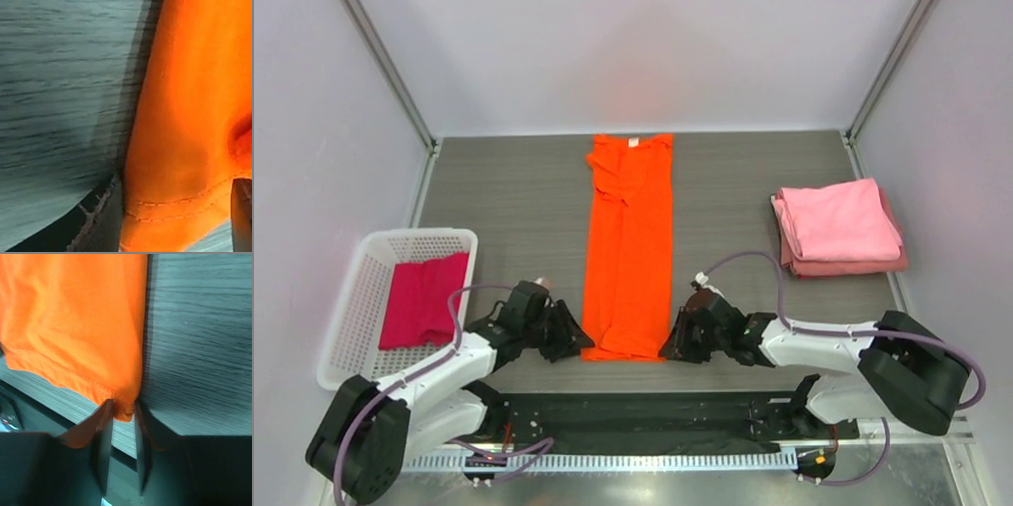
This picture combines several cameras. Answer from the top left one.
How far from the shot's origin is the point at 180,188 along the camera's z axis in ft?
0.51

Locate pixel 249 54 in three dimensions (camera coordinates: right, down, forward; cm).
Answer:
(3.8, -2.2, 14.9)

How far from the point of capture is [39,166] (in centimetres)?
13.3

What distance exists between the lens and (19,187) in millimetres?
133

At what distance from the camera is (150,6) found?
122mm

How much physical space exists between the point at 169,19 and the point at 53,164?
0.05 metres

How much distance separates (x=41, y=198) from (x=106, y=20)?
0.174 feet

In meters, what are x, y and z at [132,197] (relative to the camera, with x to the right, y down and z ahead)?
(0.002, 0.022, 0.153)

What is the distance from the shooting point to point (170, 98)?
13.6 centimetres

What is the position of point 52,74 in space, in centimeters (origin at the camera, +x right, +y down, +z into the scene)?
(-1.7, -1.2, 11.8)

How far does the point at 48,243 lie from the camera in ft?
0.30

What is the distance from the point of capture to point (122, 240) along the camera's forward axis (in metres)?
0.16

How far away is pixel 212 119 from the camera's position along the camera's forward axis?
0.492 ft

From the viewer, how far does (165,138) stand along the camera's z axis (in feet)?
0.47

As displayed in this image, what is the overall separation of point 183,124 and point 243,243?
46mm

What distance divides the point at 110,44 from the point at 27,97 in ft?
0.08
